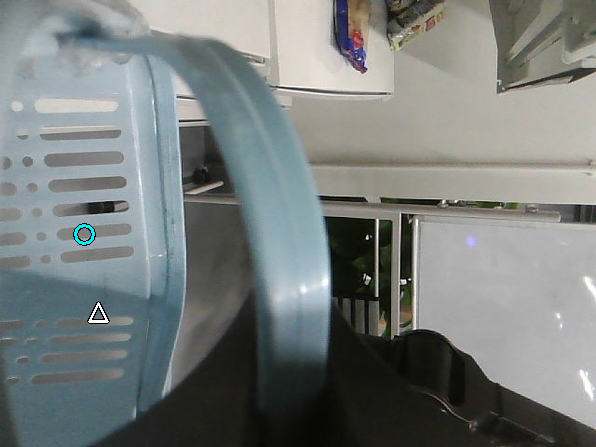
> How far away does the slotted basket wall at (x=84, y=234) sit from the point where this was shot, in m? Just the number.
0.268
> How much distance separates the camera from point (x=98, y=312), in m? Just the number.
0.263
